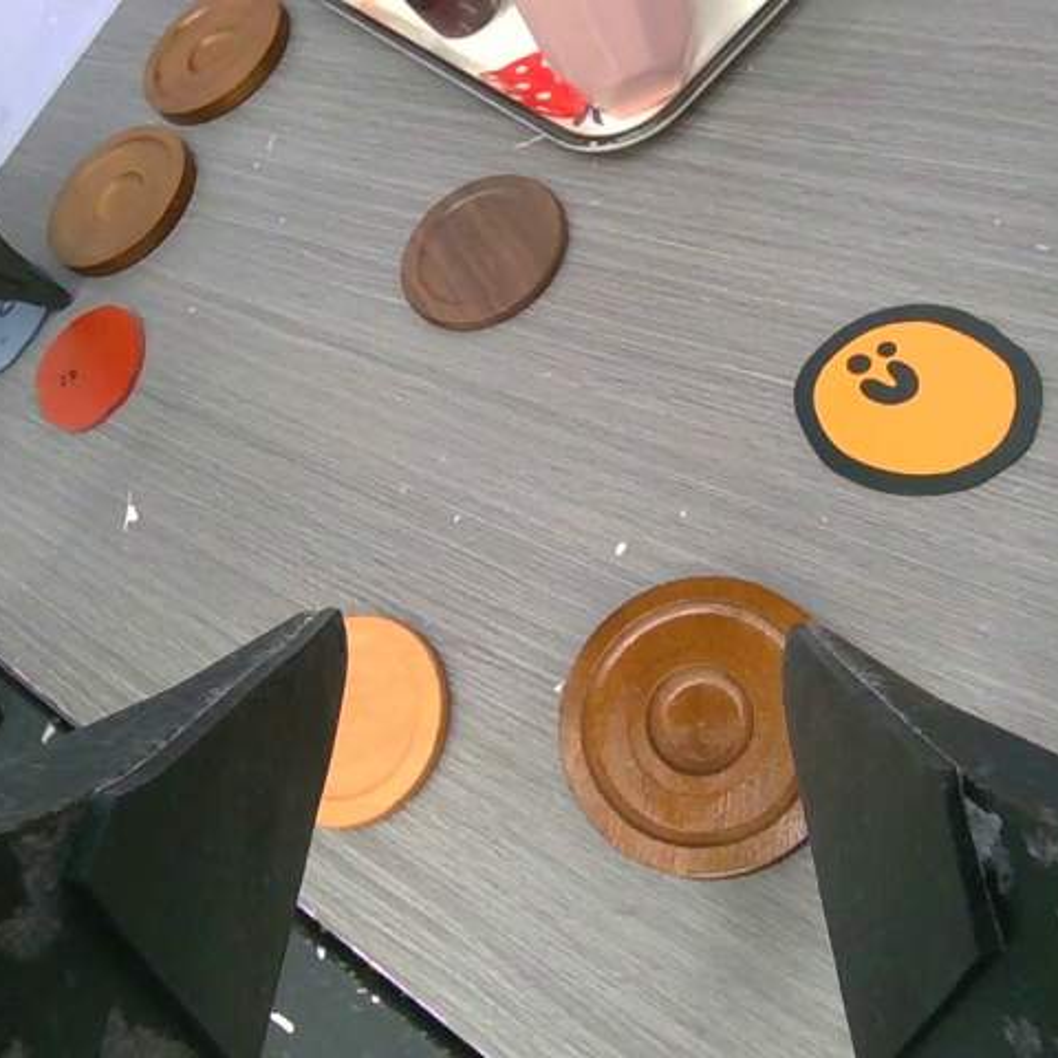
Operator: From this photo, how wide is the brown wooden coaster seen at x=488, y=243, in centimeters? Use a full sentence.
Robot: The true width of the brown wooden coaster seen at x=488, y=243 is 9cm.
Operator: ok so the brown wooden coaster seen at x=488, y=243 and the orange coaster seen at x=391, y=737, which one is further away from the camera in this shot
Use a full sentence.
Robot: Of the two, the brown wooden coaster seen at x=488, y=243 and the orange coaster seen at x=391, y=737, the farther is the brown wooden coaster.
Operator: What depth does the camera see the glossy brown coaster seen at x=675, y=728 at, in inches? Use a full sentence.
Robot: The glossy brown coaster seen at x=675, y=728 has a depth from the camera of 14in.
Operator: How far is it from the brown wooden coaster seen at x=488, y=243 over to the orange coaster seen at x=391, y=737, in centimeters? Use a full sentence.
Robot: The distance separating the brown wooden coaster seen at x=488, y=243 and the orange coaster seen at x=391, y=737 is roughly 25cm.
